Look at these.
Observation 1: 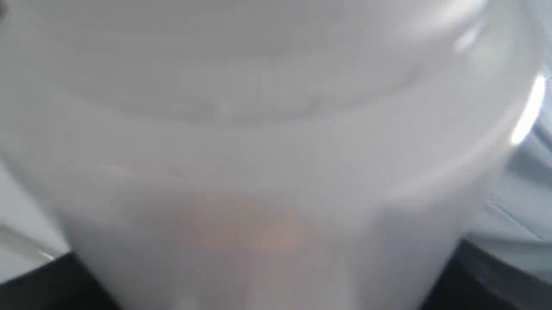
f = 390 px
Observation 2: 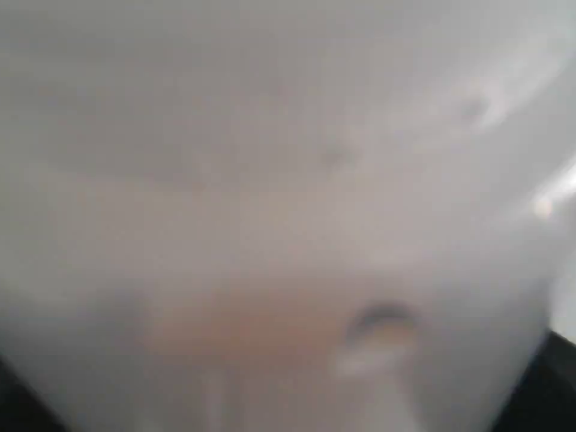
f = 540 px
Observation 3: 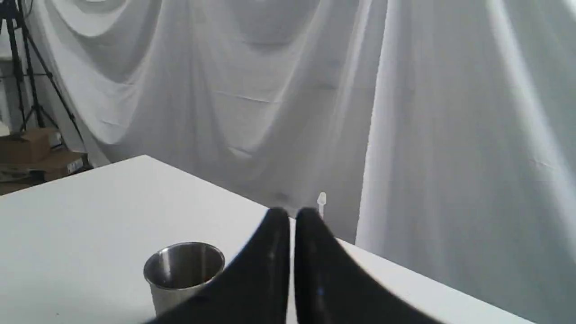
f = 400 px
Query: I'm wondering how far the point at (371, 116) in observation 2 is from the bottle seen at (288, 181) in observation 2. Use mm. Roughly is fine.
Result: 59 mm.
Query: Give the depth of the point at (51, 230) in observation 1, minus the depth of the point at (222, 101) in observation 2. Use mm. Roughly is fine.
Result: 51 mm.
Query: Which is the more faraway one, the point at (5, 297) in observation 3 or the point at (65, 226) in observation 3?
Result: The point at (65, 226) in observation 3.
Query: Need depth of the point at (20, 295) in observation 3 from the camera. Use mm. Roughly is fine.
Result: 554 mm.
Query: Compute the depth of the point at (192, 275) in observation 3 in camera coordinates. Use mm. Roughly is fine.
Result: 472 mm.
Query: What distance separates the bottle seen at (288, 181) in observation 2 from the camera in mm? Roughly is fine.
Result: 255 mm.
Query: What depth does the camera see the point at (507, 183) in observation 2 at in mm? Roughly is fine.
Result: 257 mm.
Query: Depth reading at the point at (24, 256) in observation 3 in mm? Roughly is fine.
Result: 635 mm.
